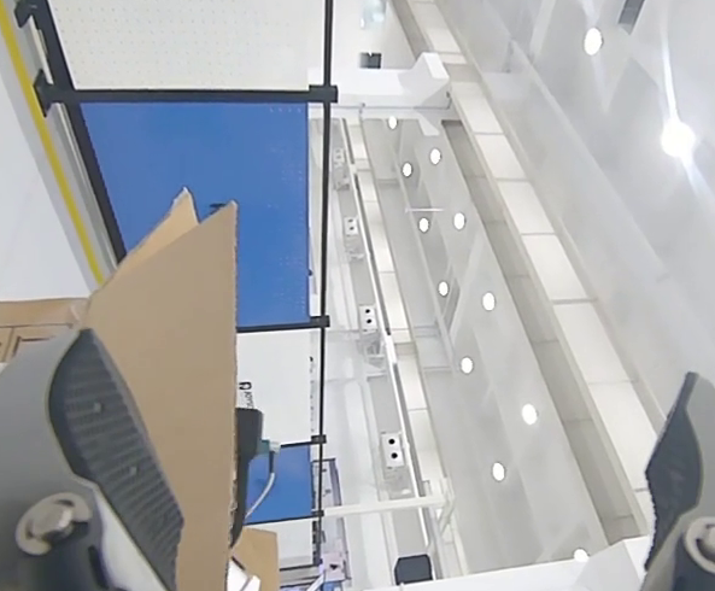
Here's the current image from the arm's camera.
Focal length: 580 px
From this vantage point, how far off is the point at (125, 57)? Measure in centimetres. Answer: 232
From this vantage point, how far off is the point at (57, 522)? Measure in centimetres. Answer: 8
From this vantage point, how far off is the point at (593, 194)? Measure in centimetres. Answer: 551
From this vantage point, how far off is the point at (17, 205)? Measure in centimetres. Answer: 210
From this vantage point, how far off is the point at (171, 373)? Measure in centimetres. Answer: 27
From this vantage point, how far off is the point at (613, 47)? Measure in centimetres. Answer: 525
